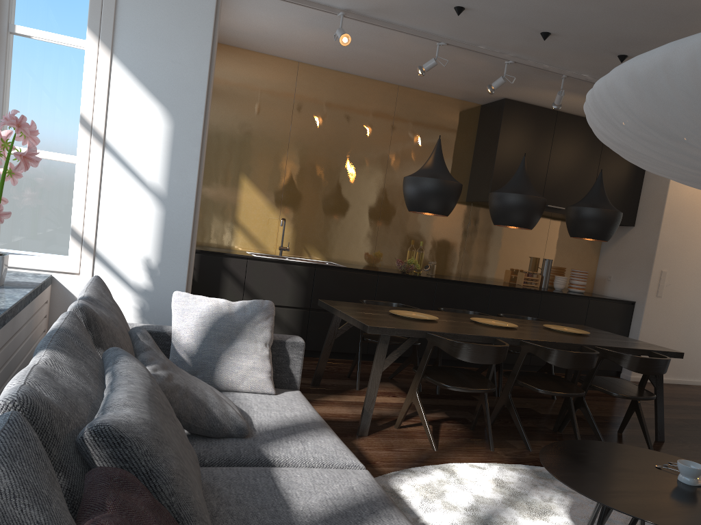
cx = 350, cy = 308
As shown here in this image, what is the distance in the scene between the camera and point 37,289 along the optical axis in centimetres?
251

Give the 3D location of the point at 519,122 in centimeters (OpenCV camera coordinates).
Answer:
(175, -193, 626)

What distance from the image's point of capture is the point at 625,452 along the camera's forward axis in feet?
8.15

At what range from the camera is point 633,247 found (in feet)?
22.8

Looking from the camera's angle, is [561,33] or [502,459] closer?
[502,459]

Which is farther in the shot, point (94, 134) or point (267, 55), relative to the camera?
point (267, 55)

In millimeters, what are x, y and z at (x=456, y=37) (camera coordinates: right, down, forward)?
(809, -2069, 4632)

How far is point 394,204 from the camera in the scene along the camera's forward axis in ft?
21.2

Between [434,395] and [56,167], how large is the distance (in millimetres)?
18008

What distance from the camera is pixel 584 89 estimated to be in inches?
217

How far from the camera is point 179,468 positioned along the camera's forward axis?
3.88ft

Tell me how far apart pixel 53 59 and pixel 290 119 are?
16436 mm

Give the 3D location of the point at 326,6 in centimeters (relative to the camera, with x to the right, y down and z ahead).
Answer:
(-17, -216, 434)

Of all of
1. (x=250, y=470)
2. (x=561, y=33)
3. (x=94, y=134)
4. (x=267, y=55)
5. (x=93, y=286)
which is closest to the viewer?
(x=250, y=470)

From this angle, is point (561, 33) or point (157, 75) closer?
point (157, 75)

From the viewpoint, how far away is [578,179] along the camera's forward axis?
21.7 ft

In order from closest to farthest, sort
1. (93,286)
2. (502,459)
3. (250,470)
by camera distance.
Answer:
(250,470) < (93,286) < (502,459)

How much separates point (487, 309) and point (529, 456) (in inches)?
105

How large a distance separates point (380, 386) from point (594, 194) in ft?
7.34

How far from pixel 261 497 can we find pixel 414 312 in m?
2.94

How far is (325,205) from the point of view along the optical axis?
623cm

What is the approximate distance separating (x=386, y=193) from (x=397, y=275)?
1.07 m

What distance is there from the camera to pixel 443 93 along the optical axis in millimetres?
6381
